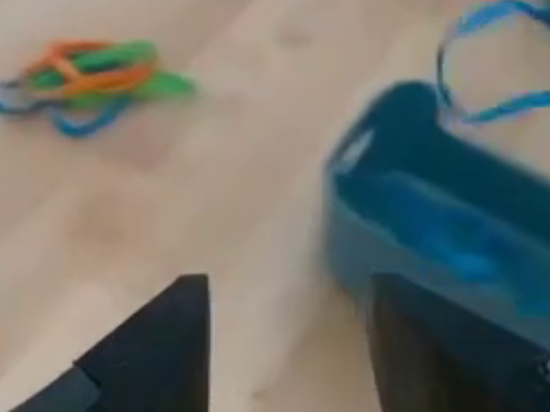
Compute the depth of the point at [99, 408] in camera coordinates. Report lengths in centimeters. Reply in plain English.
Answer: Its depth is about 6.4 centimetres.
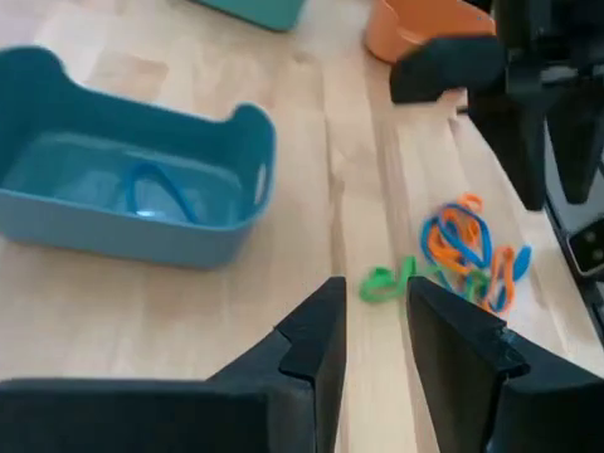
Compute the depth of the point at [368, 93] in camera coordinates. Report lengths in centimeters. Reply in plain English.
Answer: Its depth is about 41.6 centimetres.
